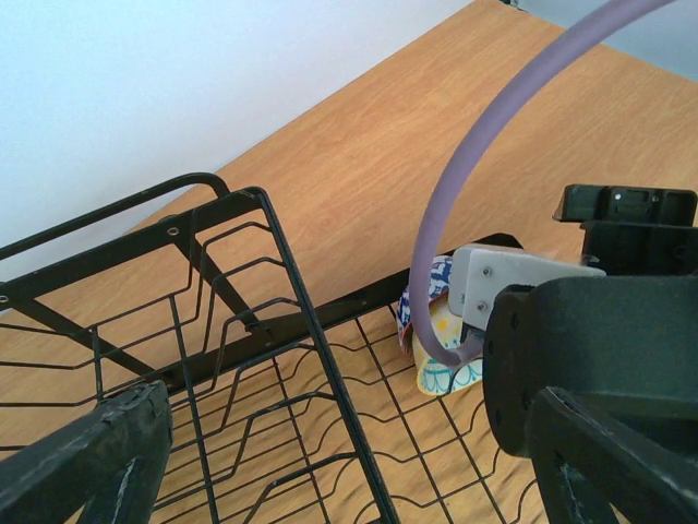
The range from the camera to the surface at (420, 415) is 15 inches.
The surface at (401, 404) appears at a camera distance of 16 inches.
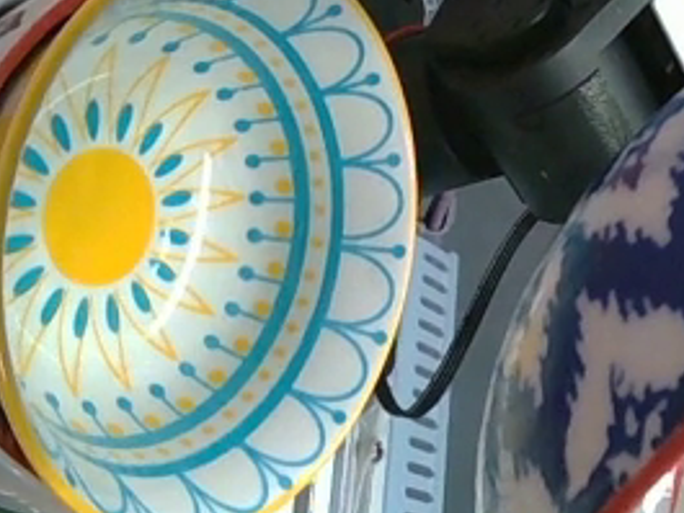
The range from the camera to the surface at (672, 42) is 13 inches.
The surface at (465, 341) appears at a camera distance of 19 inches.
